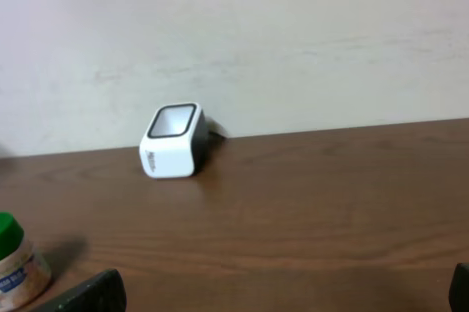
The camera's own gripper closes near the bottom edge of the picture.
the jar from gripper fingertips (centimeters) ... 33.8
